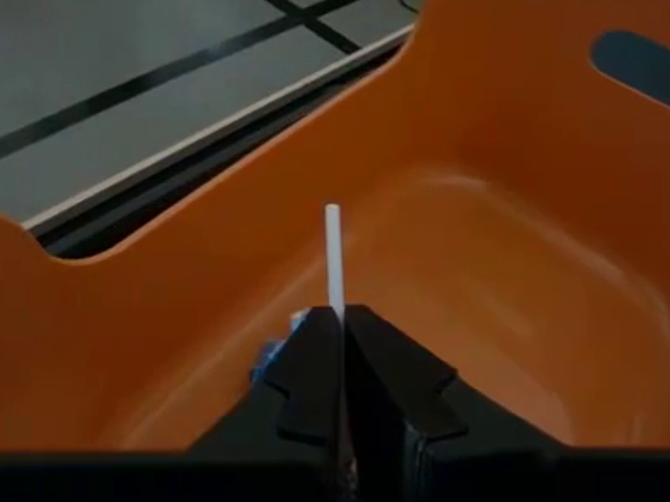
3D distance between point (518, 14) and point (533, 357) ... 14.7 cm
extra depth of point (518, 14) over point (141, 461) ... 20.9 cm
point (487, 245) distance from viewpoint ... 27.9 cm
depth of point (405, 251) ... 26.8 cm
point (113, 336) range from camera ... 17.1 cm
